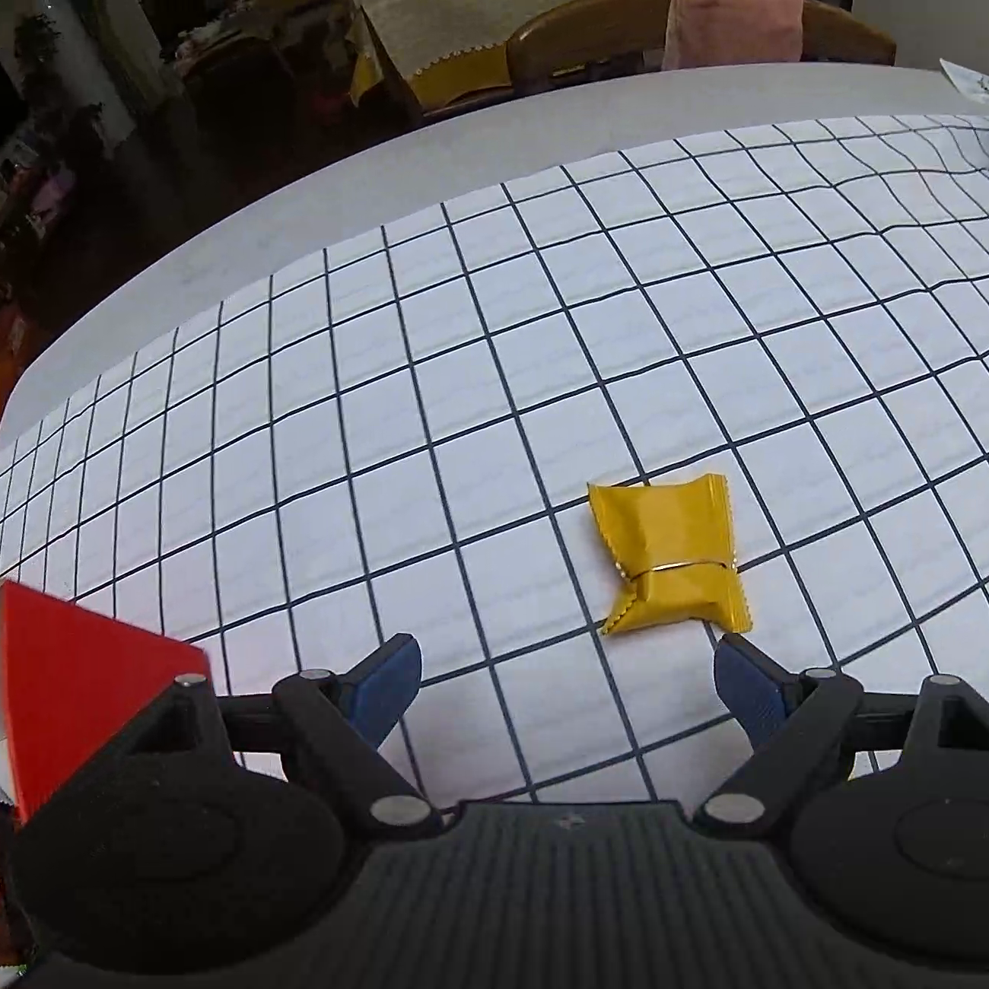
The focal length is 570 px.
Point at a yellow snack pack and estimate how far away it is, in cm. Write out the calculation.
Location: (669, 537)
Edges: (662, 484), (676, 620)
Apparent span = √((676 − 662)² + (620 − 484)²) = 137 px
Real span ≈ 4.6 cm
Distance from the camera = focal length × real span ÷ apparent span = 570 × 4.6 ÷ 137 = 19.1 cm
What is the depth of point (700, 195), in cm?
28.2
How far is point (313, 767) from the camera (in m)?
0.072
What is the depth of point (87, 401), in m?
0.284
